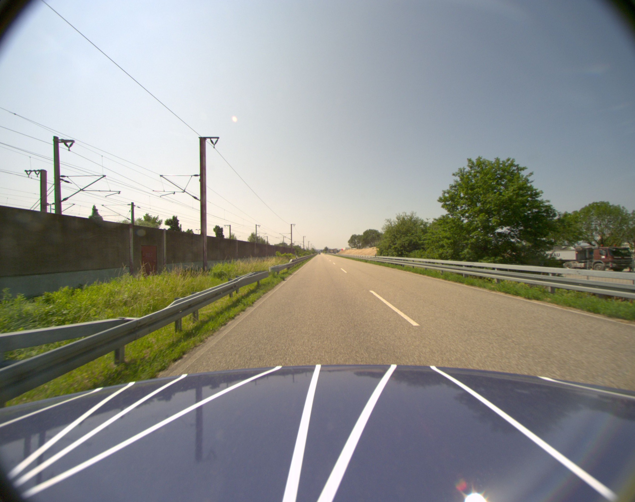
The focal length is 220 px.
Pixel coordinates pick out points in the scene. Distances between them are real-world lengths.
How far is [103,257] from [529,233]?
22.8m

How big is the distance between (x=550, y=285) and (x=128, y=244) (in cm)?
1724

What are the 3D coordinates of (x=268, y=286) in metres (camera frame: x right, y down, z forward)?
(-2.42, 1.59, 10.77)

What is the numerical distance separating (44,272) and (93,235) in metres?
2.29

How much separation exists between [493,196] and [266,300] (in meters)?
13.9

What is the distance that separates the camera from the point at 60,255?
849cm

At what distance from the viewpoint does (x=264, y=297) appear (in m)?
8.52

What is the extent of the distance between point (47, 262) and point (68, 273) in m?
0.82

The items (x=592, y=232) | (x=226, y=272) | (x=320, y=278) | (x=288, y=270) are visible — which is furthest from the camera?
(x=592, y=232)

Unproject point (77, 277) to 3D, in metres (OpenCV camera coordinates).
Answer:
(-9.79, 0.96, 9.06)

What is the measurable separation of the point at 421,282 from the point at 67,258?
14710mm

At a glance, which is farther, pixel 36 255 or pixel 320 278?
pixel 320 278

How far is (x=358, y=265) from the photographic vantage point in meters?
23.3

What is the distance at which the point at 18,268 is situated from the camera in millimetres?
7288

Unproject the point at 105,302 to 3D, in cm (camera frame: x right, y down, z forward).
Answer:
(-576, 131, 602)

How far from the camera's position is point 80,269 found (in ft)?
30.1

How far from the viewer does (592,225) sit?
45696mm

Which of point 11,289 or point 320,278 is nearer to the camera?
point 11,289

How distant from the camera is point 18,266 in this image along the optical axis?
23.9 ft

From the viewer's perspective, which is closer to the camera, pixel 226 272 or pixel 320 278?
pixel 320 278

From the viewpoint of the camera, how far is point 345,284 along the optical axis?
10.5 meters

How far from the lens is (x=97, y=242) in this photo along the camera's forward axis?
32.3 ft

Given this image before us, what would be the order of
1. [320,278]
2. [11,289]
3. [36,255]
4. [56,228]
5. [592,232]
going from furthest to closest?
1. [592,232]
2. [320,278]
3. [56,228]
4. [36,255]
5. [11,289]
